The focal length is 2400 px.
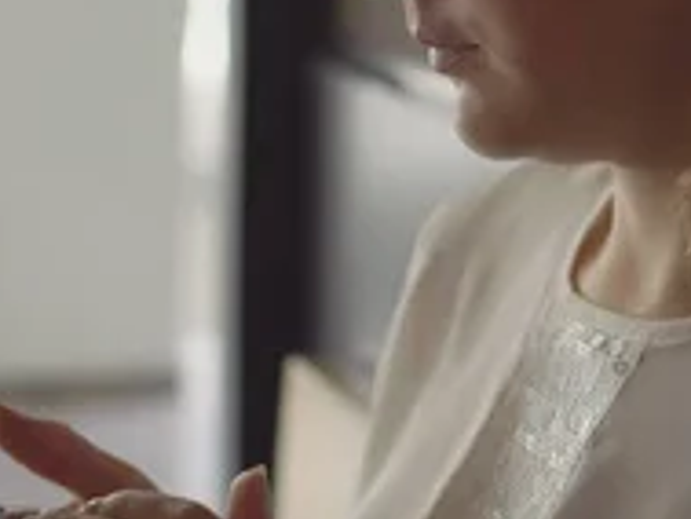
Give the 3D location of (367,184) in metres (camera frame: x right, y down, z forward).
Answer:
(0.02, -0.06, 1.79)

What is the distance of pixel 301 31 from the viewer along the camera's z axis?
1.87m

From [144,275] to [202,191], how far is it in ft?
1.94

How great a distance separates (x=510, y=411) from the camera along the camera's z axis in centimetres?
105

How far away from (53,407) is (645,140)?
3200 mm

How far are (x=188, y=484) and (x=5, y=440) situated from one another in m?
2.66

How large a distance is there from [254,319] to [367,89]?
285mm

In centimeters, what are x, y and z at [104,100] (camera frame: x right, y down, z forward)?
(-41, -27, 411)

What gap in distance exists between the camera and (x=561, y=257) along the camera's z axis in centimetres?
110

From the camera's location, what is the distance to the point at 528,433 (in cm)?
103

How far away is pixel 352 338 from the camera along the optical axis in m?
1.85

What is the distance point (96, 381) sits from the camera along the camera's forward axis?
13.8ft

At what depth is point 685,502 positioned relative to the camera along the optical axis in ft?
3.02

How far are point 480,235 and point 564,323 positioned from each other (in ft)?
0.50

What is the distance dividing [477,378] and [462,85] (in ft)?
0.66

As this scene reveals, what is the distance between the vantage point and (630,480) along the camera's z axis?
0.95 meters

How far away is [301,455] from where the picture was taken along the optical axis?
1634mm

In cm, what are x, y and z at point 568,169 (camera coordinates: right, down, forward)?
(10, -4, 116)
